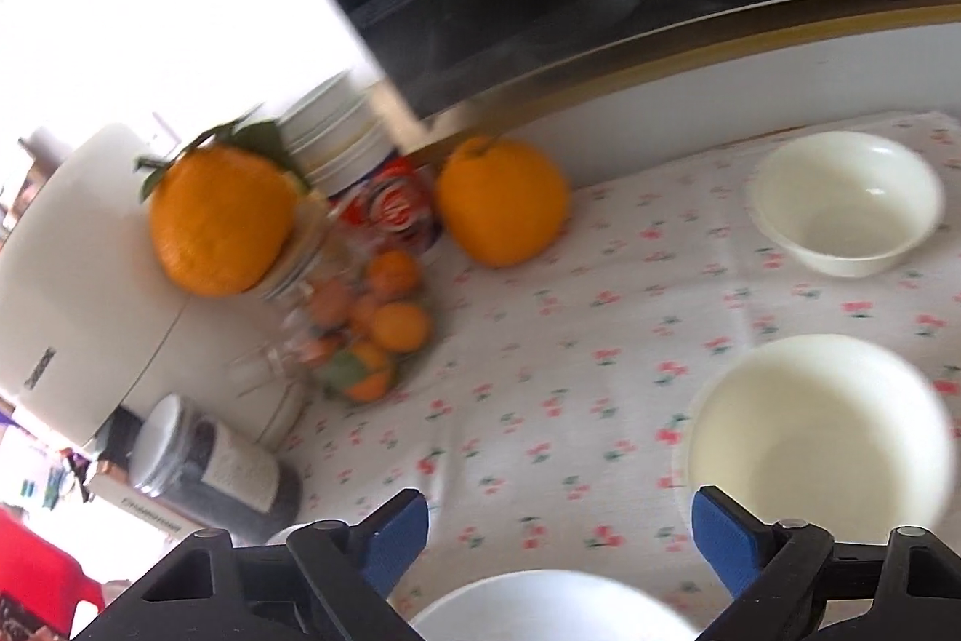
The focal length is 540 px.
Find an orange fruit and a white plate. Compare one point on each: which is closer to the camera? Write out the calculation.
Orange fruit: pixel (403, 326), depth ≈ 36.0 cm
White plate: pixel (524, 608), depth ≈ 21.8 cm
Compare the depths: 21.8 < 36.0
Closer: white plate
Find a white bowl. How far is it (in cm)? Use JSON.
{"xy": [827, 431], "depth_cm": 23.5}
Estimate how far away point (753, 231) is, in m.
0.32
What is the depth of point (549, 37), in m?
0.30
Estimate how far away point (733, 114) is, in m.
0.37
